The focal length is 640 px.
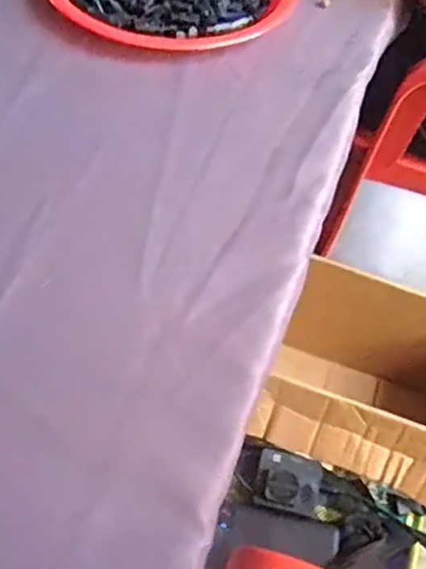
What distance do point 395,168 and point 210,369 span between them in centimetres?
57.8

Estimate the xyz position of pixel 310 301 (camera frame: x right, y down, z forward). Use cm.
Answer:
(14.8, 2.6, 98.0)

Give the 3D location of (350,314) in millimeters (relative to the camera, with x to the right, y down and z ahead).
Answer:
(206, 46, 967)

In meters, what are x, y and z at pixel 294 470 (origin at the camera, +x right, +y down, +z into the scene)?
(0.103, 0.233, 0.795)

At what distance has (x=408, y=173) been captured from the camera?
901 mm

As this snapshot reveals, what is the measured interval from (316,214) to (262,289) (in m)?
0.096

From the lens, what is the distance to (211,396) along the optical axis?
42.2cm

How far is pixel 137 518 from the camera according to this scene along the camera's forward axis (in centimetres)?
36.7

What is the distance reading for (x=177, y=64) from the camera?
0.595 metres

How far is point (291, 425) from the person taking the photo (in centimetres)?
80.7

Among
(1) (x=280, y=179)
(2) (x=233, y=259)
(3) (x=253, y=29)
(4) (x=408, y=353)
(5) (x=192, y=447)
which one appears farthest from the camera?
(4) (x=408, y=353)

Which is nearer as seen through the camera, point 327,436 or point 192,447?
point 192,447

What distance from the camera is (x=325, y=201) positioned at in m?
0.544

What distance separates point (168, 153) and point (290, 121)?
120mm

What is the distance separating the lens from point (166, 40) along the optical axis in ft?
1.996

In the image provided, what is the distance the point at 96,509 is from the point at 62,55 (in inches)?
16.10

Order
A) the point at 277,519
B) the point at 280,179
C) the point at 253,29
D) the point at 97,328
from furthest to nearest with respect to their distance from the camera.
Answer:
the point at 277,519 → the point at 253,29 → the point at 280,179 → the point at 97,328

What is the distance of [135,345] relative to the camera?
0.439 meters

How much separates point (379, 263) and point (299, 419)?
53.3 cm

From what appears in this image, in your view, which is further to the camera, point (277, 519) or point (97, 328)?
point (277, 519)

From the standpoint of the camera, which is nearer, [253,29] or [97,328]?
[97,328]

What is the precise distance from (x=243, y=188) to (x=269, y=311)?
0.402ft

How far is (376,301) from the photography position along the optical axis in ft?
3.087
